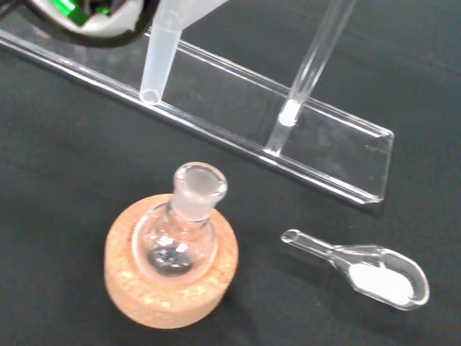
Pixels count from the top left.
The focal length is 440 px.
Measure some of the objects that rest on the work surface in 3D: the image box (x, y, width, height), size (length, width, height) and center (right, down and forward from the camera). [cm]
glass weighing scoop: [281, 229, 148, 82]; [10.4, 2.8, 2.7]; [8.6, 6.6, 30.4] cm

